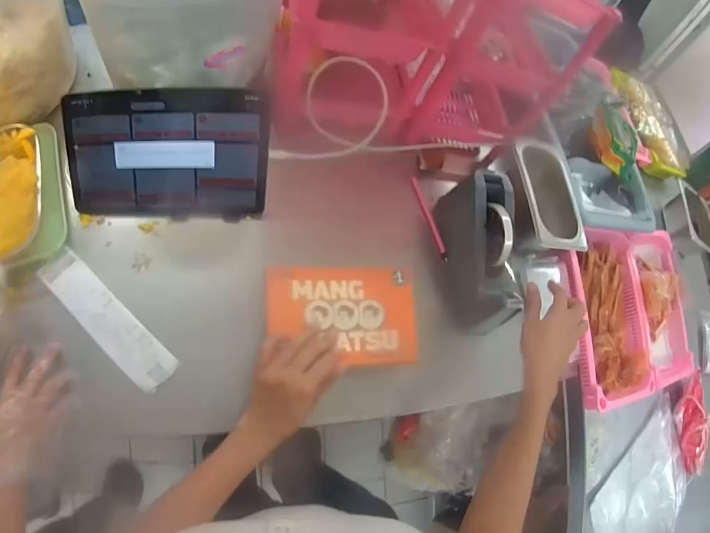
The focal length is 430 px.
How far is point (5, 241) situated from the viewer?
37.3 centimetres

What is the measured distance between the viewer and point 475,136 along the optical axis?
68.2cm

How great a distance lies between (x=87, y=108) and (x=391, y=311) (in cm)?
42.7

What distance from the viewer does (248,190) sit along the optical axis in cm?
51.3

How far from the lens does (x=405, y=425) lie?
803 millimetres

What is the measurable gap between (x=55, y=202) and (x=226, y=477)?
0.41m

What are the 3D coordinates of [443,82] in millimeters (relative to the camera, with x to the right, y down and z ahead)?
(131, -241, 525)

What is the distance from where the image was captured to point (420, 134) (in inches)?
24.14

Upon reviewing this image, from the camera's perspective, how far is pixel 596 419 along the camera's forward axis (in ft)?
1.99

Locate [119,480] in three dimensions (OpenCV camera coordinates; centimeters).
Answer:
(-63.2, 61.5, 95.4)

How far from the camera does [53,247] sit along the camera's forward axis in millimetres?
426

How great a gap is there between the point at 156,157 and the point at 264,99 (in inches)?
5.78

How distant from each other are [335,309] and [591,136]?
0.60m

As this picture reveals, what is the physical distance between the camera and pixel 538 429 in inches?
14.88

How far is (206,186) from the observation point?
1.623 feet

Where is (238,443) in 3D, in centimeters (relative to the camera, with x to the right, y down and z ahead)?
(-11.1, 18.0, 39.3)
